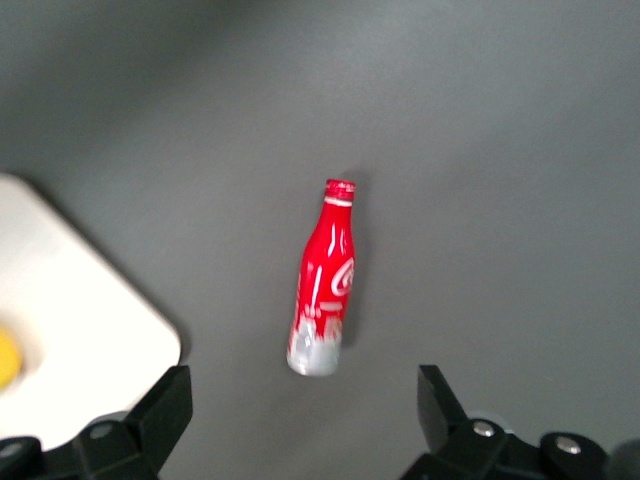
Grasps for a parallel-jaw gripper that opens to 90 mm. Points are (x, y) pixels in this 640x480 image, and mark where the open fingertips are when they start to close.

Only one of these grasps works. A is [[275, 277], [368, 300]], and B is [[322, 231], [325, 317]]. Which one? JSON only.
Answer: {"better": "A", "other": "too_narrow"}

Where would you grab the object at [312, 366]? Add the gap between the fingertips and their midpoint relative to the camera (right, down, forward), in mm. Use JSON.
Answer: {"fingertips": [[288, 269], [361, 280]], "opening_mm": 68, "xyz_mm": [0, 32, 357]}

